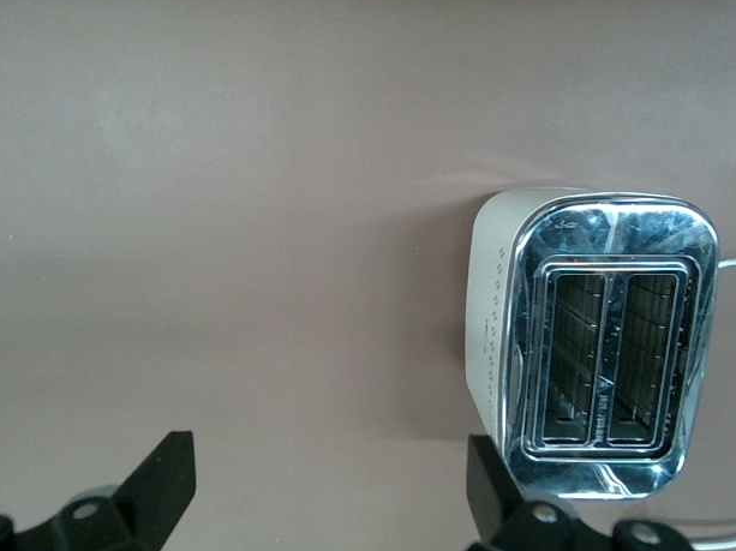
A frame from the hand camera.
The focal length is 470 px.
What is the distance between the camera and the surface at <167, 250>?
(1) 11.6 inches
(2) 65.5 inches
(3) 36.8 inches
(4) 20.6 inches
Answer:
4
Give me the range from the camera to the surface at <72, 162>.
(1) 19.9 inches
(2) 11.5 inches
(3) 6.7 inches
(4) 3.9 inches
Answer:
1
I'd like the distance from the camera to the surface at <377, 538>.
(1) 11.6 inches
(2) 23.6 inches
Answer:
2
